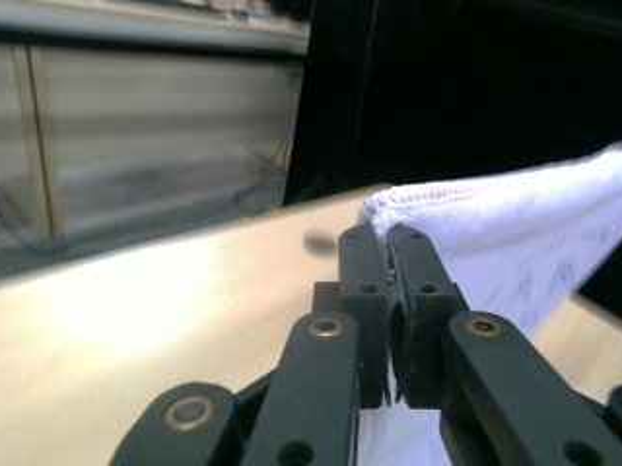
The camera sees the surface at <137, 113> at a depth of 1524 millimeters.
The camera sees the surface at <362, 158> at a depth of 1595 millimeters.
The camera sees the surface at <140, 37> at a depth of 1060 millimeters.
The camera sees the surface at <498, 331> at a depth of 67 millimeters.
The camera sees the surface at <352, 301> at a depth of 79 millimeters.
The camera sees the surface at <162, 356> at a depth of 377 millimeters.
